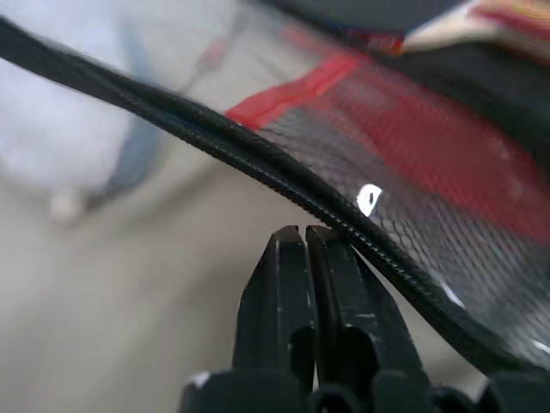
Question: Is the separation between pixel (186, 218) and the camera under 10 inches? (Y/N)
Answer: Y

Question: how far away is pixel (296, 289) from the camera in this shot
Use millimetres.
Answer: Close to 67 millimetres.

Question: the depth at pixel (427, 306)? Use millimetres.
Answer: Estimated at 78 millimetres.

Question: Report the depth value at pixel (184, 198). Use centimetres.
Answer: Roughly 15.0 centimetres from the viewpoint.

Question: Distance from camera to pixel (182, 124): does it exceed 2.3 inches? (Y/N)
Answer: Y

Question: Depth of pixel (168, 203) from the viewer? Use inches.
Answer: The depth is 5.9 inches.

